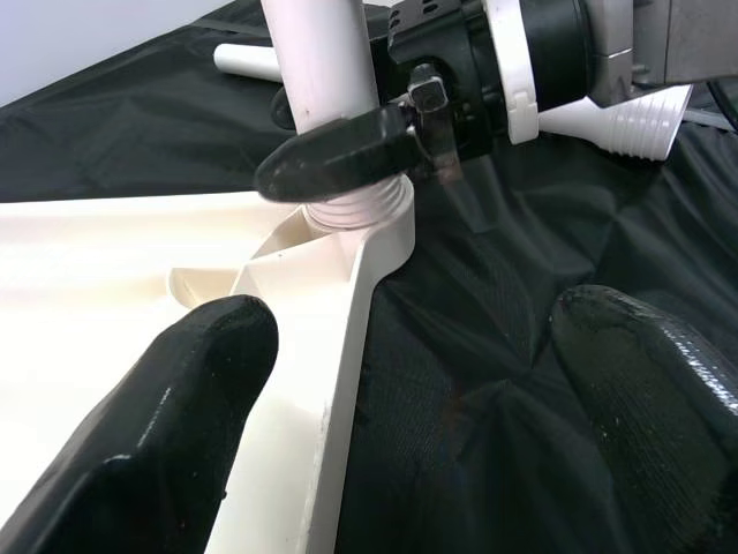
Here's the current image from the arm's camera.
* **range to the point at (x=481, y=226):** 26.2cm
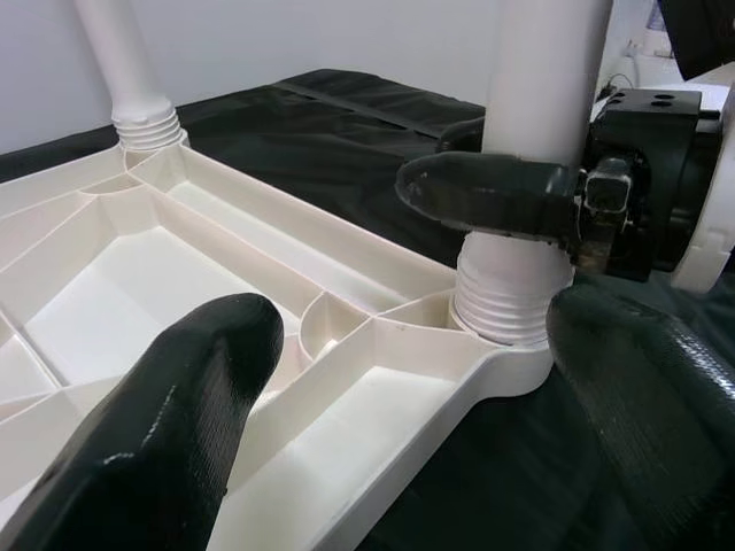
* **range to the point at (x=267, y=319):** 9.3cm
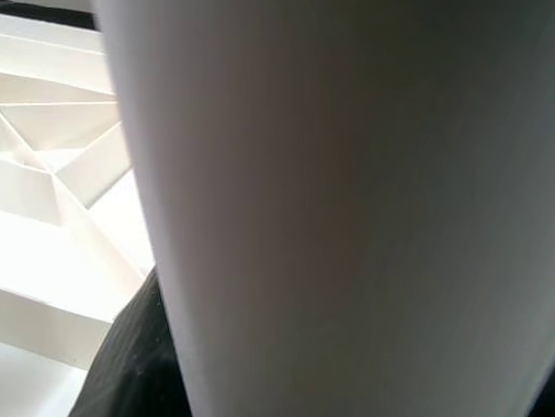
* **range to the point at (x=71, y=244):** 29.4cm
